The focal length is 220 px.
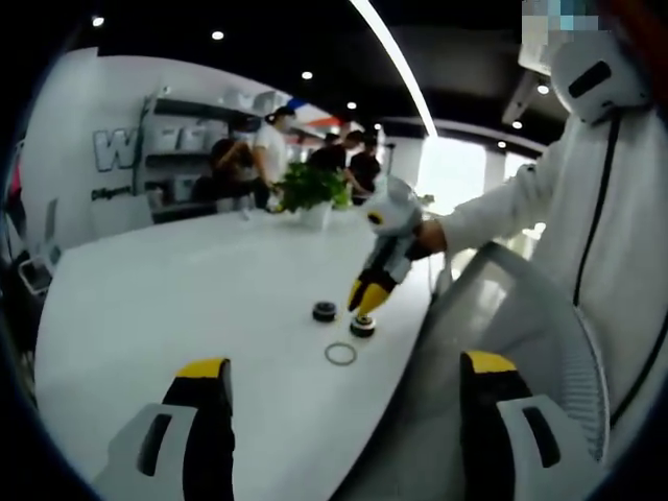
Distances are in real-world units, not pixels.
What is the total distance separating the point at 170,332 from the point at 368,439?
0.317 metres

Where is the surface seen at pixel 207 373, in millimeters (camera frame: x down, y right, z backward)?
(53, -61, -76)

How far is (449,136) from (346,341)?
5.814m

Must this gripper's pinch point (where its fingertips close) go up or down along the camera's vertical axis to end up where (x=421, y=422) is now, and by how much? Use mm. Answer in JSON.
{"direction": "down", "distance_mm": 125}

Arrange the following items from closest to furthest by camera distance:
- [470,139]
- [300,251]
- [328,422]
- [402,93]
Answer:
[328,422]
[300,251]
[402,93]
[470,139]

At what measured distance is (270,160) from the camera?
155.0 cm

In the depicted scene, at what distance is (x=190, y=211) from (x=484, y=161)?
19.249ft

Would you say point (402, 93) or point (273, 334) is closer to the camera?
point (273, 334)

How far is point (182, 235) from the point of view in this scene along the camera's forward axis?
0.713 m

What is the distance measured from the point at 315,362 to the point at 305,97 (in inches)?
163.17

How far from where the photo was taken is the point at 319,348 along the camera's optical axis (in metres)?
0.301

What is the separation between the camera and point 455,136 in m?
4.385

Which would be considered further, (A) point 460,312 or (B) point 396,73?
(B) point 396,73

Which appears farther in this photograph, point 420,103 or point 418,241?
point 420,103

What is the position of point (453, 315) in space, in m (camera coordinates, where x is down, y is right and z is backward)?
(0.105, 0.195, -0.342)

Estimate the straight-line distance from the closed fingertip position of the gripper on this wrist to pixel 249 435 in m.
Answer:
0.157

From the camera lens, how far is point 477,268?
351 mm

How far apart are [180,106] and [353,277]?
7.972 ft

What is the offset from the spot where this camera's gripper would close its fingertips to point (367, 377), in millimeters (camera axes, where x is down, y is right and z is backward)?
(100, 31, -141)

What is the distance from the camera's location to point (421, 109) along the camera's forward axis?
308.3 cm

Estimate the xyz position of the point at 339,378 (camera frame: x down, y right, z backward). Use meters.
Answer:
(0.155, -0.002, -0.251)

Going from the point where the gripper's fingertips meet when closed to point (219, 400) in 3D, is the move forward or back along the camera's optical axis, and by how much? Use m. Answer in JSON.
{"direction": "back", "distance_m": 0.054}

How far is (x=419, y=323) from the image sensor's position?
38.5cm

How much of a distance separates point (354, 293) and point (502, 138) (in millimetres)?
5366

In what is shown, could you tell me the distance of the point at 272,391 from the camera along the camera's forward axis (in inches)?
8.44

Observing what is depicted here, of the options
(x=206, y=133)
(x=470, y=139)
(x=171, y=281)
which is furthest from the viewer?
(x=470, y=139)

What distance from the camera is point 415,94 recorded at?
2.576 metres
